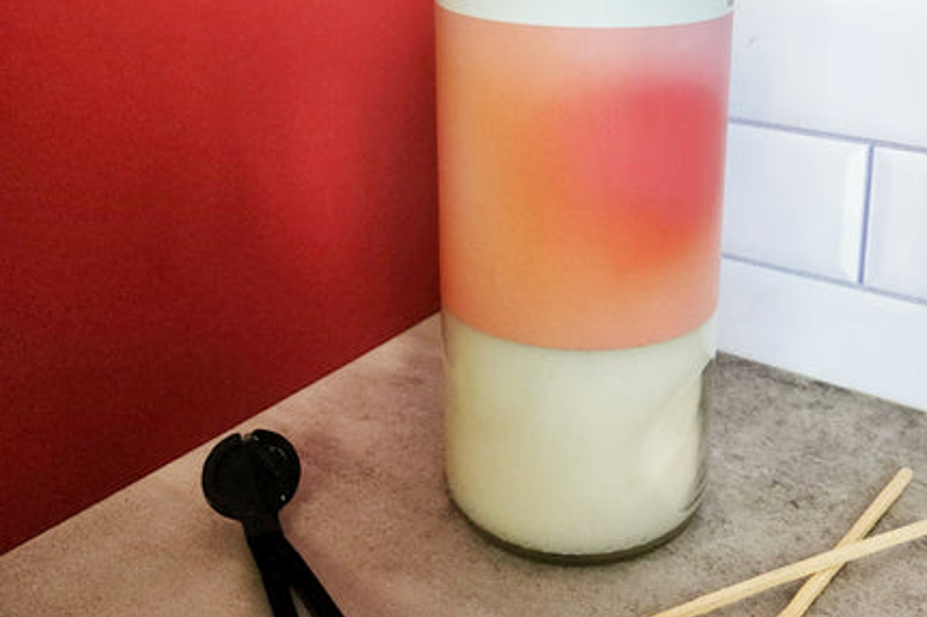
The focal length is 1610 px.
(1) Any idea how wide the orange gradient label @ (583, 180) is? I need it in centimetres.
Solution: 7.1 cm
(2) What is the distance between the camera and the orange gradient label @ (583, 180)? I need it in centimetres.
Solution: 40.2 cm
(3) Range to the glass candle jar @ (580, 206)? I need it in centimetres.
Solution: 40.3 cm
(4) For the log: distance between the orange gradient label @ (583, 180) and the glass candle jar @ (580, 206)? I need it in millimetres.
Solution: 7 mm
